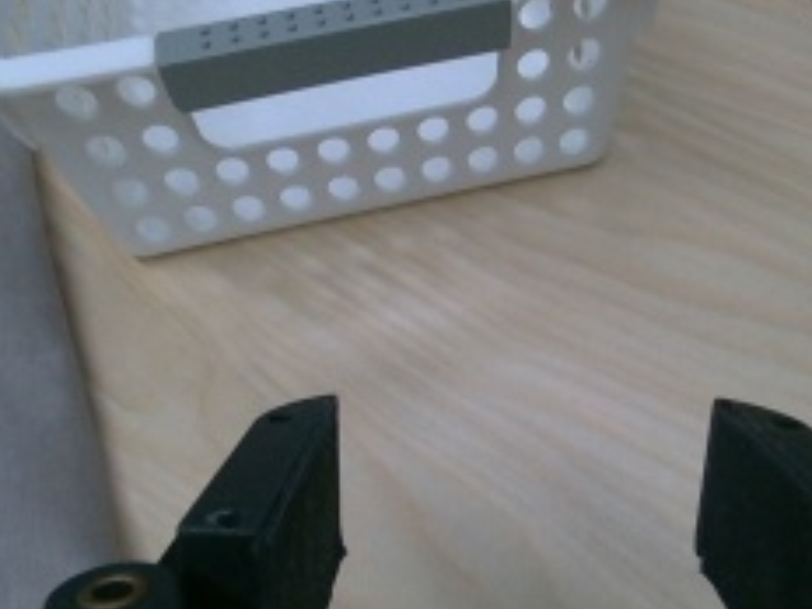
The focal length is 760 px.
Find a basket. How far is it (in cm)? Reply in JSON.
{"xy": [215, 54], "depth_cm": 16.4}
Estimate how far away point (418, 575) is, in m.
0.178
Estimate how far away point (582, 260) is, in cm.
22.3
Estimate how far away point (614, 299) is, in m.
0.215
